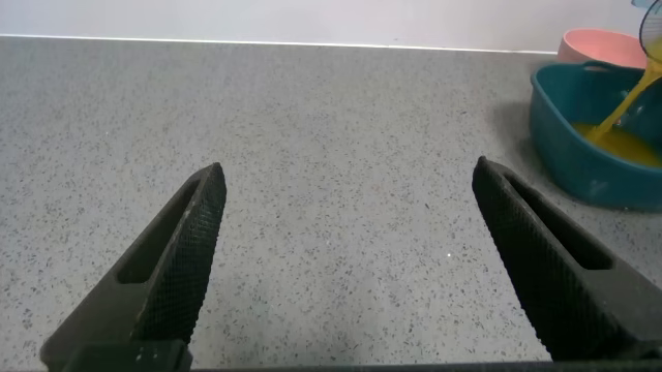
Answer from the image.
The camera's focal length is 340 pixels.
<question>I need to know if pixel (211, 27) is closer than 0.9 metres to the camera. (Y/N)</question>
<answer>Y</answer>
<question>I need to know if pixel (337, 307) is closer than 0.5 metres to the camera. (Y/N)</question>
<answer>Y</answer>
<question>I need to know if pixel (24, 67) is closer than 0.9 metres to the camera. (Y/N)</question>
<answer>Y</answer>
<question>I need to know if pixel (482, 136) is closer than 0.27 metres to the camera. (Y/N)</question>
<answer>N</answer>
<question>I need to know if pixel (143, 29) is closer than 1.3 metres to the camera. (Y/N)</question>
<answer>Y</answer>
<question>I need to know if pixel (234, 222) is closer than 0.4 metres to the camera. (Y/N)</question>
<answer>Y</answer>
